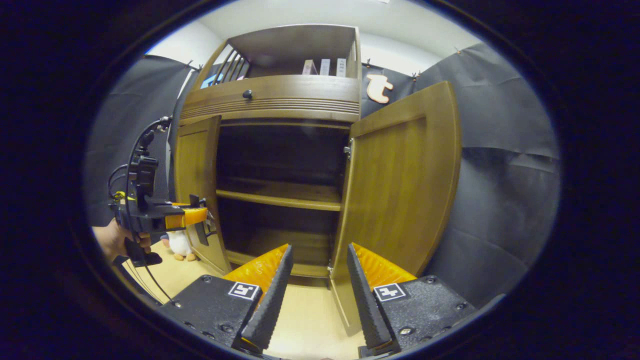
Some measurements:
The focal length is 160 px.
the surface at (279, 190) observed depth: 52.2cm
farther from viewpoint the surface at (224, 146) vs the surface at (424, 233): The surface at (224, 146)
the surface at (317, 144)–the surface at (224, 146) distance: 47.6cm
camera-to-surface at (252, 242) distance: 58.8cm
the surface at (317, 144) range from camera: 70.5cm
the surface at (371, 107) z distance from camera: 99.6cm
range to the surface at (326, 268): 49.1cm
